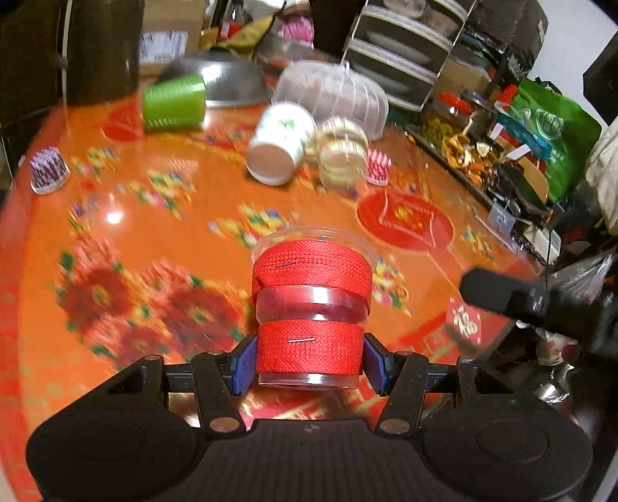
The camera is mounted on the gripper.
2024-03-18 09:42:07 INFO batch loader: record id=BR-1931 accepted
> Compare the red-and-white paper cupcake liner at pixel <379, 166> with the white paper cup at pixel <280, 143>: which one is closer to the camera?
white paper cup
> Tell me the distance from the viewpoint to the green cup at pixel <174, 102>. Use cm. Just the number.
28.7
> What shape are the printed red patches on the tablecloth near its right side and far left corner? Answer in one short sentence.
The printed red patches are round.
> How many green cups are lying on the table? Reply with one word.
One
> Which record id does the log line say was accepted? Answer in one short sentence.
The accepted record id is BR-1931.
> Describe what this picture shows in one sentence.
A black gripper with blue parts is at a clear plastic cup wrapped in red bands, over a cluttered table with an orange floral cover.
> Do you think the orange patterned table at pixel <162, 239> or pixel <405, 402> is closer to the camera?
pixel <405, 402>
